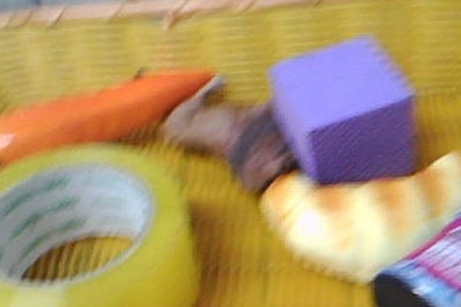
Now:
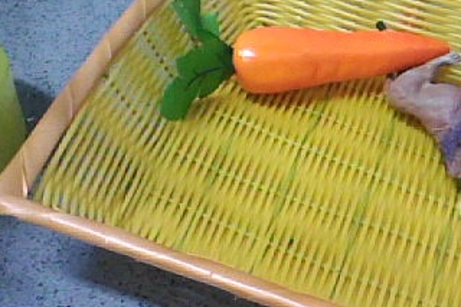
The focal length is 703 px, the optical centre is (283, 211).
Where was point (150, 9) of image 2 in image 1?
out of view
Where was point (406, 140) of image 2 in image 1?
[200, 173]
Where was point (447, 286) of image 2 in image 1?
[275, 302]
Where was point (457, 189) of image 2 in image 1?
[257, 202]
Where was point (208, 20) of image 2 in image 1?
out of view
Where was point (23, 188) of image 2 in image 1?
out of view
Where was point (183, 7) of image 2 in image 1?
out of view
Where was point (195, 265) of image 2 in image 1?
out of view
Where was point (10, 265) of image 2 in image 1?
out of view
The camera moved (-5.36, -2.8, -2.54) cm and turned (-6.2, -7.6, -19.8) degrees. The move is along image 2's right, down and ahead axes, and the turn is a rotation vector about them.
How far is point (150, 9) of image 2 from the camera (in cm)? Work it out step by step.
In image 1: out of view, so can't triangulate
Depth by eye: about 41.2 cm
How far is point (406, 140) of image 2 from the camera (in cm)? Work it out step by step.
In image 1: (200, 173)
Lens distortion: small
Without the rotation = (200, 173) rotated by (6.2, 7.6, 19.8) degrees = (322, 88)
Parallax in x = 322 - 406 = -84 px
Pixels from centre = 322 - 283 = 39 px
Depth = (focal length * move right - pixels from centre * move ahead) / parallax = (703 * (-5.36) - 39 * (-2.54)) / (-84) = (-3768.08 - (-99.06)) / (-84) = -3669.02 / (-84) = 43.7 cm
